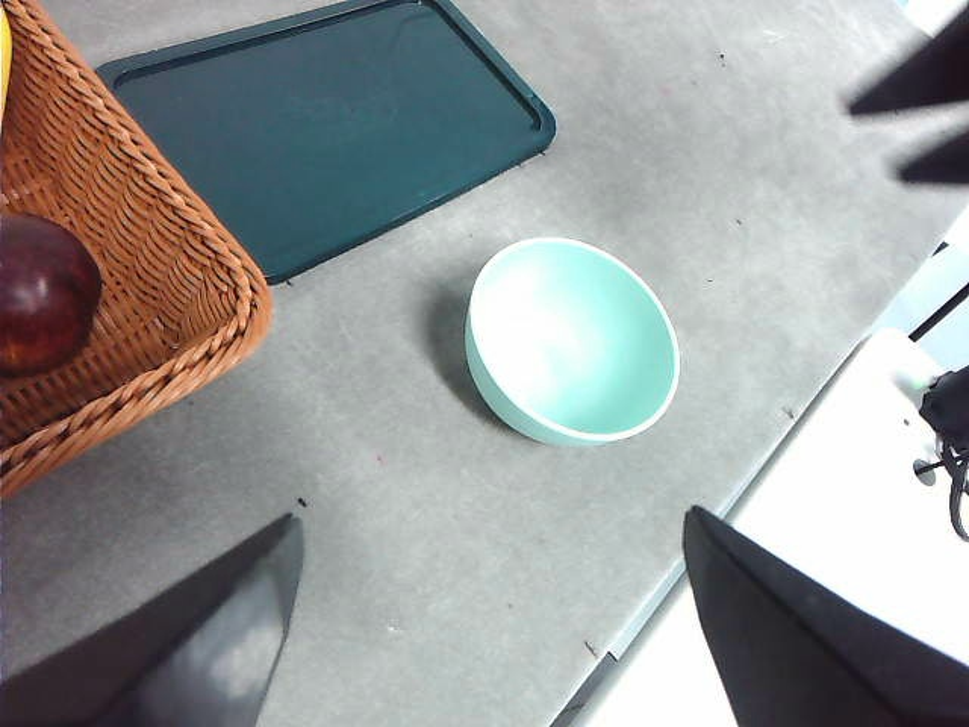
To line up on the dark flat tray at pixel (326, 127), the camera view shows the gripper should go up.
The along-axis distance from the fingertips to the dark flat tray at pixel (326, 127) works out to 35cm.
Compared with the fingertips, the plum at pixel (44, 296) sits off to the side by 18cm to the left.
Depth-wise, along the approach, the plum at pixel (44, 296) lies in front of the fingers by 16cm.
